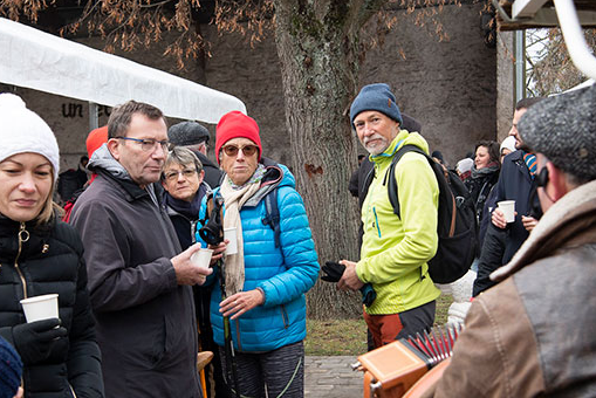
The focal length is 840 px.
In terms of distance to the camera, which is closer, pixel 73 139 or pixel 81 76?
pixel 81 76

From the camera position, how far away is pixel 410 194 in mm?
3856

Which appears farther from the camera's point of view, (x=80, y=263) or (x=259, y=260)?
(x=259, y=260)

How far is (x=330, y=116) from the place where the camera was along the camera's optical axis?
10.0 m

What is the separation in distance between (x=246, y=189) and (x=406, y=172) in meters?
0.75

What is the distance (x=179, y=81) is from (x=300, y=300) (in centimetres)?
627

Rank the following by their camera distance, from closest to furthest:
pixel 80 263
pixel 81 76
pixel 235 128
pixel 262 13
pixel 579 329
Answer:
pixel 579 329
pixel 80 263
pixel 235 128
pixel 81 76
pixel 262 13

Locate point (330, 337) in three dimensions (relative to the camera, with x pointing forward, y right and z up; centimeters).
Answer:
(912, 36, -151)

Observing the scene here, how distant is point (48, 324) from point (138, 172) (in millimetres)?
1133

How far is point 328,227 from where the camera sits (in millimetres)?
10047

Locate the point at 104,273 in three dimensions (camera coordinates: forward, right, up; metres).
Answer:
(3.26, -0.76, -0.29)

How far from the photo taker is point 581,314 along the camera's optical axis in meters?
1.54

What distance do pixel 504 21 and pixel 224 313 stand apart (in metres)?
2.10

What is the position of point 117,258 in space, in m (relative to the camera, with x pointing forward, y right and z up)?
(3.33, -0.72, -0.24)

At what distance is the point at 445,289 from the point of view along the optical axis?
11619 mm

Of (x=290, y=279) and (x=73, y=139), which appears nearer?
(x=290, y=279)

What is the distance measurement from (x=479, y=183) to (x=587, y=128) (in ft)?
19.3

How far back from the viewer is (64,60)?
6.27 meters

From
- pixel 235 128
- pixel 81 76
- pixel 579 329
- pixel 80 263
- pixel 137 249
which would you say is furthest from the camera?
pixel 81 76

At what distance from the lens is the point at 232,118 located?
4.16 metres

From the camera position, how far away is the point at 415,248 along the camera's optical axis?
3.83 m

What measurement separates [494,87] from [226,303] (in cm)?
1454

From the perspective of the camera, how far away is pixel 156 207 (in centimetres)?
369
